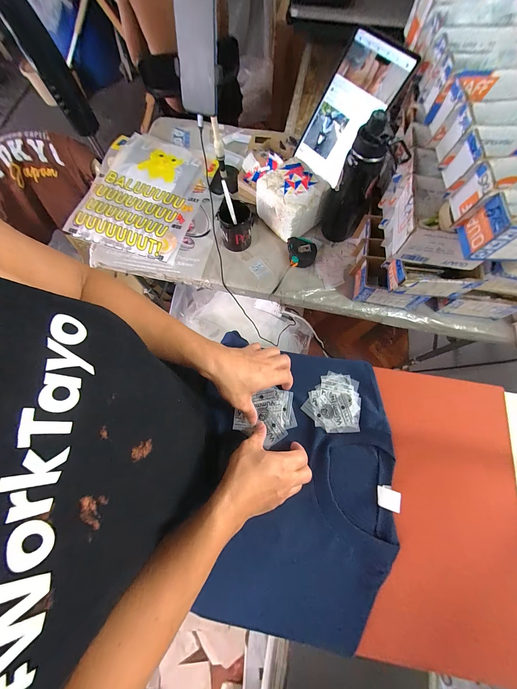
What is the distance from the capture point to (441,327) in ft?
2.037

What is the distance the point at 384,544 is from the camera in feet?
1.147

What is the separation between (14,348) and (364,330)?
1411 mm

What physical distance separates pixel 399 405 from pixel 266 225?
59.6 centimetres

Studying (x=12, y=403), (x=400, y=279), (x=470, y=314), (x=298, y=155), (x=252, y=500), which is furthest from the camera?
(x=298, y=155)

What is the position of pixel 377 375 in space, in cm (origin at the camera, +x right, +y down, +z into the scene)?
(21.4, 5.6, 43.5)

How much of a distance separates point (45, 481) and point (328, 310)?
2.004 feet

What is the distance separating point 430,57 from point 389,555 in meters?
0.865

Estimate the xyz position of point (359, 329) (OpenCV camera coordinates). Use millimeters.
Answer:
(566, -87, 1352)

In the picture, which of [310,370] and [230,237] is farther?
[230,237]

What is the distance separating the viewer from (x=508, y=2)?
16.06 inches

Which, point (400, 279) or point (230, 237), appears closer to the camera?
point (400, 279)

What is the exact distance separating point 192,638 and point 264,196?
171.5cm

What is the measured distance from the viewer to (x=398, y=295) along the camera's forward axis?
0.553 m

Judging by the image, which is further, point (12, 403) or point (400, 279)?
point (400, 279)

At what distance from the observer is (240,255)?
2.257 feet

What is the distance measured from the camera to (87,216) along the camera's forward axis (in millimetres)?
671

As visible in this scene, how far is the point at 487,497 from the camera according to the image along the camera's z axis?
1.201 ft

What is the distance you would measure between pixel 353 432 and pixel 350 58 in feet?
2.593

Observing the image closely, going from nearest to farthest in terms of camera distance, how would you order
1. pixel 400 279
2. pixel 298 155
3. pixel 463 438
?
pixel 463 438 → pixel 400 279 → pixel 298 155

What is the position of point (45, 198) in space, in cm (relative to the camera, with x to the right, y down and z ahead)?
(-75.3, -51.5, 85.4)

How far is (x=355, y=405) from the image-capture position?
0.413 metres

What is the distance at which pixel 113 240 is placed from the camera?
2.187ft
